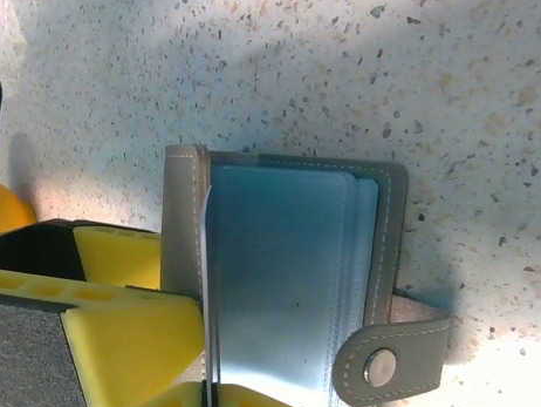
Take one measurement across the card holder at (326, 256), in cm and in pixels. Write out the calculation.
Actual size ≈ 7.8 cm
Edges: (161, 279), (414, 303)
Size in the image = √((414 - 161)² + (303 - 279)²) = 254 px
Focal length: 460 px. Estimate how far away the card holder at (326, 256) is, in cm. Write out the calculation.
Depth = focal length × actual size / size in the image = 460 × 7.8 / 254 = 14.1 cm
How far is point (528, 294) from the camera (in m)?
0.115
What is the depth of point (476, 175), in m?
0.119
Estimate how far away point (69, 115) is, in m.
0.323
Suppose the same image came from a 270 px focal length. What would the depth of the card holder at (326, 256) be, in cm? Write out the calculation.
Depth = focal length × actual size / size in the image = 270 × 7.8 / 254 = 8.3 cm
